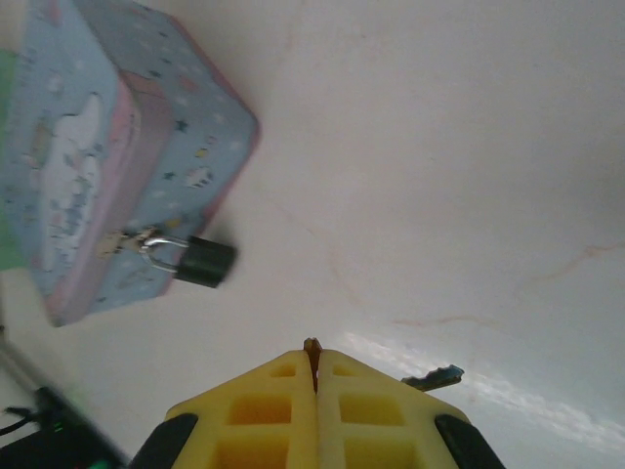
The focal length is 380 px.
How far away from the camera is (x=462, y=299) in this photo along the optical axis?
0.519 ft

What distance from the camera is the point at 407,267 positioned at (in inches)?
6.75

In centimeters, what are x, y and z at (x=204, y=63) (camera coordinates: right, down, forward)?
(-6.2, -9.9, 22.4)

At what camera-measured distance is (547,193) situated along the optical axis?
13.6 centimetres

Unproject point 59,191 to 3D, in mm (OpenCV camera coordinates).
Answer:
(-141, -24, 213)

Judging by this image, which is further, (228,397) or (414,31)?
(414,31)

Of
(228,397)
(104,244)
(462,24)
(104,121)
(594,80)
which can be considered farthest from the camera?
(104,244)

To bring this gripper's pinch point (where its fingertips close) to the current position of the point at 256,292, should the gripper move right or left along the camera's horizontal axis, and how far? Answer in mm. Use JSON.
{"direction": "left", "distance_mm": 34}

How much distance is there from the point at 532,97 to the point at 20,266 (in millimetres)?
521

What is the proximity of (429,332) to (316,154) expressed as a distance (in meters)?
0.100

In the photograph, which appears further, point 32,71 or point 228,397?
point 32,71

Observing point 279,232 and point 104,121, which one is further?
point 279,232

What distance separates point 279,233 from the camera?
0.216 m

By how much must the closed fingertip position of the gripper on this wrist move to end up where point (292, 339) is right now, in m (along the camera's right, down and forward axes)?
(-0.011, 0.027, 0.125)

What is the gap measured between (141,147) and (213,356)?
0.159 metres

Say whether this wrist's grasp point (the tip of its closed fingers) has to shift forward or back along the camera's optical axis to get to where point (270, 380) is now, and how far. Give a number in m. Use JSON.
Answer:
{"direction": "back", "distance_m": 0.018}

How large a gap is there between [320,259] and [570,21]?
0.138 meters

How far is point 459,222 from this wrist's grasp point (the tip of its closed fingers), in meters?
0.094

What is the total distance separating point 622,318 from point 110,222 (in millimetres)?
218

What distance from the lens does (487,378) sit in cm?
15.5

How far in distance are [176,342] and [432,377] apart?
201 mm

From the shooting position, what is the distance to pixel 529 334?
14.4cm

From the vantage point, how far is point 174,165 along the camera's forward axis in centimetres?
18.9

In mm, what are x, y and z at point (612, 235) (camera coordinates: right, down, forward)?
(101, 1, 126)

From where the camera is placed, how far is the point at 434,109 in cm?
15.6

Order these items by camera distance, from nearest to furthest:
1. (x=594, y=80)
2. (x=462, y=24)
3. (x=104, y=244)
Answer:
(x=594, y=80) < (x=462, y=24) < (x=104, y=244)

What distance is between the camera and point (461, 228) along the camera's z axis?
0.155m
